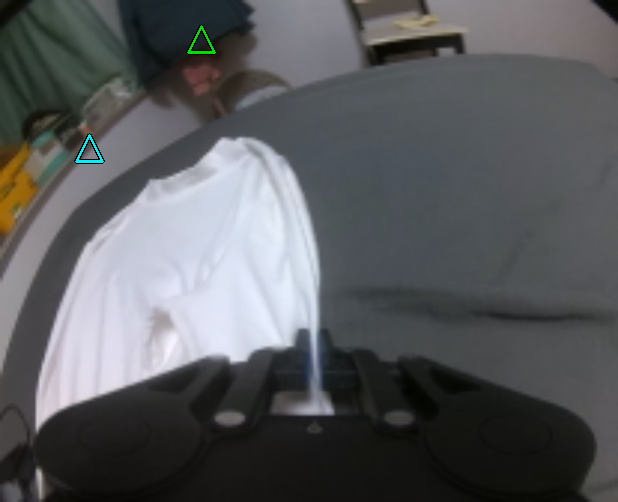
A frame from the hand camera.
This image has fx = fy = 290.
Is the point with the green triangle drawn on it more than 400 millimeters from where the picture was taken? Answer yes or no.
Yes.
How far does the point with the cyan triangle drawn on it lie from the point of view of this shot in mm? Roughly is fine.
810 millimeters.
